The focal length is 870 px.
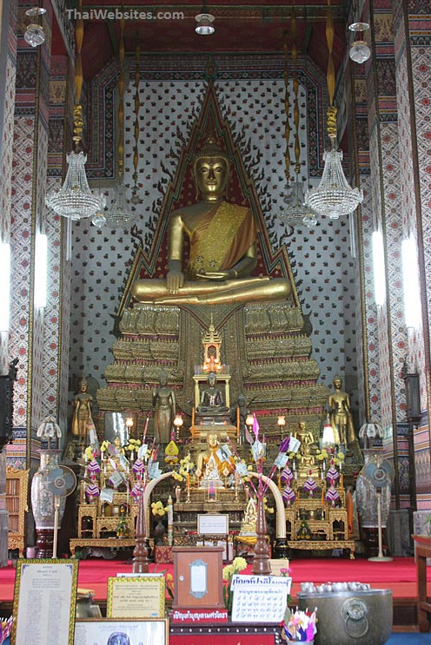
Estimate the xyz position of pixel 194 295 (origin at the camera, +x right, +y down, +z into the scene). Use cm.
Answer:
(-30, -38, 1220)

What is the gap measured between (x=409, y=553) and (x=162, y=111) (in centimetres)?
806

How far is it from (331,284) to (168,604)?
359 inches

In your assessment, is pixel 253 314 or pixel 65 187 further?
pixel 253 314

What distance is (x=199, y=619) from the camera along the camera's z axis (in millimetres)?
3578

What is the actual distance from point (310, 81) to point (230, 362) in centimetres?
508

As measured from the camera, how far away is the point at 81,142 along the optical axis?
13160 mm

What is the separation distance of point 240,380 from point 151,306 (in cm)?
167

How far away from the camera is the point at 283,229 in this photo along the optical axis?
13.6 metres

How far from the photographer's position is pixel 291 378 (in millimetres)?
11749

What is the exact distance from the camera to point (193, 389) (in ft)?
38.4

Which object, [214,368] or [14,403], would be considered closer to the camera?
[14,403]

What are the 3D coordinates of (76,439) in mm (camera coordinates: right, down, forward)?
(-1807, 1520, 11240)

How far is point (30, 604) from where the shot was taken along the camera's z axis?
3.28 m

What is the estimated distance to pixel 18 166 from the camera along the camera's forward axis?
999 centimetres

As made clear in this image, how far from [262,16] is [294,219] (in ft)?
10.3

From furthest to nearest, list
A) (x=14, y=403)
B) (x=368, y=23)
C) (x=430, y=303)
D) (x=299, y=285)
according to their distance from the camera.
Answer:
(x=299, y=285)
(x=368, y=23)
(x=14, y=403)
(x=430, y=303)

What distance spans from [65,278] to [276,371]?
3090 millimetres

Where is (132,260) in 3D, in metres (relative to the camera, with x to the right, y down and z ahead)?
(-1.27, -0.95, 13.31)

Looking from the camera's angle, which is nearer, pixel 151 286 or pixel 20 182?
pixel 20 182

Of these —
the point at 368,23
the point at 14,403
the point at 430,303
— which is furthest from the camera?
the point at 368,23

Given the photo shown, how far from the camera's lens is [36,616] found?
3.26 metres

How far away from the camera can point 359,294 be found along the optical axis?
11493mm
